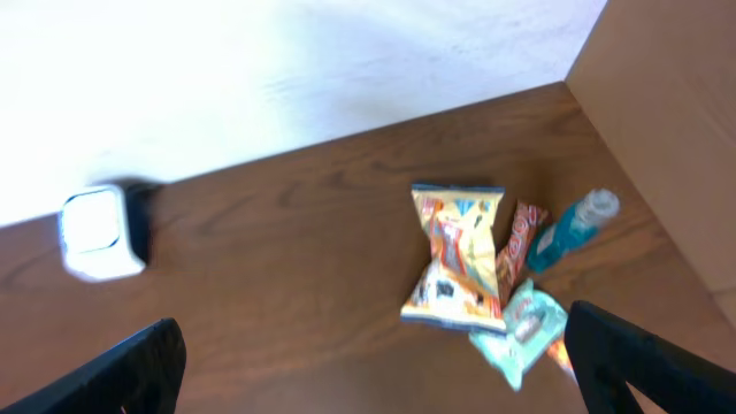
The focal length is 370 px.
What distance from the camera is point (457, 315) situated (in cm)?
48.9

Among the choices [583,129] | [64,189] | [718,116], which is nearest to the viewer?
[718,116]

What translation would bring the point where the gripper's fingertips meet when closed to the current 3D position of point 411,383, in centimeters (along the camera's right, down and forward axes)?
(6.2, 20.1, 39.8)

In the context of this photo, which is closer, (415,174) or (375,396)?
(375,396)

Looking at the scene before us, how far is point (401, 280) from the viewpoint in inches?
21.69

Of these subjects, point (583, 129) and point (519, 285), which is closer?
point (519, 285)

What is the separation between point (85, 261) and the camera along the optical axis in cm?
51.5

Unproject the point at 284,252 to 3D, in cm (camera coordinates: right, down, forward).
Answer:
(-12.3, 7.2, 57.5)

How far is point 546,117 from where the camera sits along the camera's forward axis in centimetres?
66.1

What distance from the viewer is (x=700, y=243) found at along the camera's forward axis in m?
0.509

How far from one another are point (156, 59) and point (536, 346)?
1.914 ft

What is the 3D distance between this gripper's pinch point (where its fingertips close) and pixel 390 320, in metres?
0.452

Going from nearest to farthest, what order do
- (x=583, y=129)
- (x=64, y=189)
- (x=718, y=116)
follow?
(x=718, y=116)
(x=64, y=189)
(x=583, y=129)

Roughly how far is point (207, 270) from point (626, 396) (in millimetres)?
575

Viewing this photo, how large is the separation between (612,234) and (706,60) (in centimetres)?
25.2

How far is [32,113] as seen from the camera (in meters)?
0.444

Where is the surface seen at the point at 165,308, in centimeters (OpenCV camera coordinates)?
(-29.5, 15.3, 54.8)

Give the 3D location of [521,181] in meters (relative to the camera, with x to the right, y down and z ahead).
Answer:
(0.258, -0.040, 0.612)

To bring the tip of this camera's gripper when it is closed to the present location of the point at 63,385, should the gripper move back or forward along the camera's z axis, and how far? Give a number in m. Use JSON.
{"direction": "back", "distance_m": 0.032}

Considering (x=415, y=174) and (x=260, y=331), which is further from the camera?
(x=415, y=174)

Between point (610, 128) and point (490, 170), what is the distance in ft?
0.682

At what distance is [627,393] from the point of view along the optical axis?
79mm

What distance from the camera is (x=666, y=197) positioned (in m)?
0.541

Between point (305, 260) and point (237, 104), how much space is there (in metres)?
0.246

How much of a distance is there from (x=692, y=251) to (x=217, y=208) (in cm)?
71.5

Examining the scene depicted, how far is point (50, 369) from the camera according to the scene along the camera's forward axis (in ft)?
1.703

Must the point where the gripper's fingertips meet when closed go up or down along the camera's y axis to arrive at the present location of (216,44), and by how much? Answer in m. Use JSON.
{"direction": "up", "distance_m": 0.222}
